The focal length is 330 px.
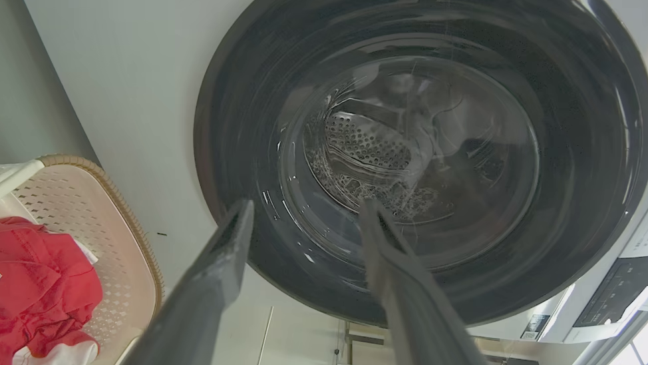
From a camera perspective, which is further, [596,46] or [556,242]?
[556,242]

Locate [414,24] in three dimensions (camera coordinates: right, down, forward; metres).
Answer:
(0.076, -0.133, 0.274)

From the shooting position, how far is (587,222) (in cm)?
32.8

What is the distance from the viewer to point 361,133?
1.311ft

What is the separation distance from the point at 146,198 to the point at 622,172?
544 mm

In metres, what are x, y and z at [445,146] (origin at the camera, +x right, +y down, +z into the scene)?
(0.142, -0.041, 0.387)

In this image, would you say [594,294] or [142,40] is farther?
[594,294]

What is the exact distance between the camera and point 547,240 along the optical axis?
363 mm

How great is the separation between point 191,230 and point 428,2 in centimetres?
41.7

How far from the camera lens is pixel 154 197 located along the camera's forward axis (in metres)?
0.447

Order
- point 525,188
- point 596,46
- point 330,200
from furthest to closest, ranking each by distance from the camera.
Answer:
1. point 330,200
2. point 525,188
3. point 596,46

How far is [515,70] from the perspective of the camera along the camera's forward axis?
28.7 cm

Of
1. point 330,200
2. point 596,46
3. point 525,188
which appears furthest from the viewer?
point 330,200

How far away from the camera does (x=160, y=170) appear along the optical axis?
413 millimetres

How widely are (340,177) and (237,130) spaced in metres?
0.157

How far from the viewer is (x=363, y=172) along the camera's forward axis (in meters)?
0.435

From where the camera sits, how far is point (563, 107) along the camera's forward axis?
0.290 m

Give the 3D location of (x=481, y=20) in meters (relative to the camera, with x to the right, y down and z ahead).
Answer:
(0.126, -0.130, 0.262)

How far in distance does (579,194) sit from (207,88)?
1.236 feet

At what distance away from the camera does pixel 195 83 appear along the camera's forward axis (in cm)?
32.7

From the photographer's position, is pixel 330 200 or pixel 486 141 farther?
pixel 330 200

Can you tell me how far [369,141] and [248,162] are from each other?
150mm

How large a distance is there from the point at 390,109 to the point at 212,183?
0.225 meters
